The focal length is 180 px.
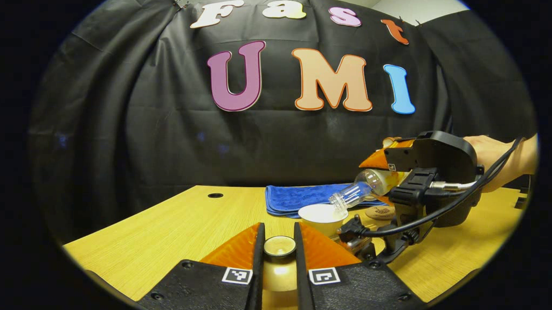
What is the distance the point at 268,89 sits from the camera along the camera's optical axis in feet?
2.025

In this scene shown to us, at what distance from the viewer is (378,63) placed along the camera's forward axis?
1.973ft

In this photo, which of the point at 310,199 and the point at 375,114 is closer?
the point at 310,199

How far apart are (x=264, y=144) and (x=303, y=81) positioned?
0.320 meters

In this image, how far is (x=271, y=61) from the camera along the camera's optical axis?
605 mm

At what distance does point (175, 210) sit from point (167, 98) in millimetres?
531

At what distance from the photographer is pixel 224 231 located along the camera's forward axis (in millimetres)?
293

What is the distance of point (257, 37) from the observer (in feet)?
1.975

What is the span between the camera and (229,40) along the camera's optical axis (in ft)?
1.985

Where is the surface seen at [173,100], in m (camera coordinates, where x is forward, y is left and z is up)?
(0.610, 0.439, 0.261)

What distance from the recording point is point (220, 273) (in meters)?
0.065

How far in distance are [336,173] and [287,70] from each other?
51.8cm

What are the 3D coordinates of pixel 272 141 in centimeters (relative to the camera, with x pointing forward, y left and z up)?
(65.3, 1.3, 5.9)

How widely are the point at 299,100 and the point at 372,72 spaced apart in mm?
392

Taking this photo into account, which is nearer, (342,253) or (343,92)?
(342,253)

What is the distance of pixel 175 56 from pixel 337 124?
0.812 m

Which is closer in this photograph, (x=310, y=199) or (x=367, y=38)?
(x=310, y=199)

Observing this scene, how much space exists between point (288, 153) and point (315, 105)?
0.771 ft

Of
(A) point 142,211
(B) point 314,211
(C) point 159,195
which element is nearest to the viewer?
(B) point 314,211

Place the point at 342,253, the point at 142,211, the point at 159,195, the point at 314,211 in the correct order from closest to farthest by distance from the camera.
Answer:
the point at 342,253, the point at 314,211, the point at 142,211, the point at 159,195

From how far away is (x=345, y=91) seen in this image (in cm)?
61.6

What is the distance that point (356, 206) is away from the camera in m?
0.404

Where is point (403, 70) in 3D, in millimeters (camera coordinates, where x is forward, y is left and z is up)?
(598, -653, 488)
